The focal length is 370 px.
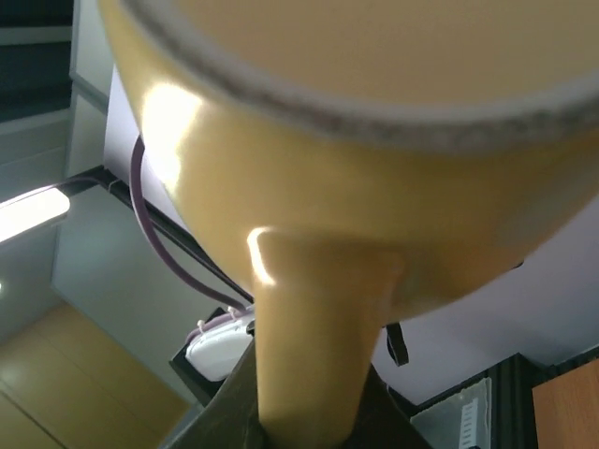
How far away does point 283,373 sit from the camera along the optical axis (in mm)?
61

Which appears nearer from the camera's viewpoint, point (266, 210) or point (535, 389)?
point (266, 210)

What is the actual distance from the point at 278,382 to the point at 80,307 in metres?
1.74

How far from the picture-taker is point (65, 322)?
280.0cm

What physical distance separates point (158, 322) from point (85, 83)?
2.558ft

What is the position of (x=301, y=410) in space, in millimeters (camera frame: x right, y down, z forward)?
(0, 32, 62)

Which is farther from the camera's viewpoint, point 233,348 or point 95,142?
point 95,142

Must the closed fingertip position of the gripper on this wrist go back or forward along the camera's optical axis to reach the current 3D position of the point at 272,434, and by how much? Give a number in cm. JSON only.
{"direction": "back", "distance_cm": 3.0}

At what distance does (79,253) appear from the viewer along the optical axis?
4.264ft

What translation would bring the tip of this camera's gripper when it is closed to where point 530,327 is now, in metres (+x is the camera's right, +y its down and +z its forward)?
(0.383, 0.142, 0.508)

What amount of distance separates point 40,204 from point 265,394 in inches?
32.27

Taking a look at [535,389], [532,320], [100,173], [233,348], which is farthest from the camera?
[100,173]

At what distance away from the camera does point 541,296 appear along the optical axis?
568 mm

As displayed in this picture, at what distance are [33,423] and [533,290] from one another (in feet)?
10.01

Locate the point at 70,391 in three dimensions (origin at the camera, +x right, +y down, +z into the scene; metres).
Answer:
(-1.608, 1.188, 2.548)

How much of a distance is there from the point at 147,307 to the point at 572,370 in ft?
3.84

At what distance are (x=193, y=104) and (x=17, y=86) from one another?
2054mm

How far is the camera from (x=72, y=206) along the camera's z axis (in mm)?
761

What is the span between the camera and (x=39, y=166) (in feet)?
6.24

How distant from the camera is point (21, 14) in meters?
1.46

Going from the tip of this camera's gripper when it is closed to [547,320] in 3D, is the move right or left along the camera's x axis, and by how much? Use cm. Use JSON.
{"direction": "right", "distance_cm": 39.9}

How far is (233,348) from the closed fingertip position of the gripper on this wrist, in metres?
0.30

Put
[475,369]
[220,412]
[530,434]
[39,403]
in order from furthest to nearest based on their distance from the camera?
1. [39,403]
2. [475,369]
3. [530,434]
4. [220,412]

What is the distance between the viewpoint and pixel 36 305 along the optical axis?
2.56 m

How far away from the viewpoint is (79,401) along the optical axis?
99.24 inches

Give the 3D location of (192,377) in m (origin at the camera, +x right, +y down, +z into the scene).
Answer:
(-0.127, 0.183, 0.432)

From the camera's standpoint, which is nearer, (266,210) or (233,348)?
(266,210)
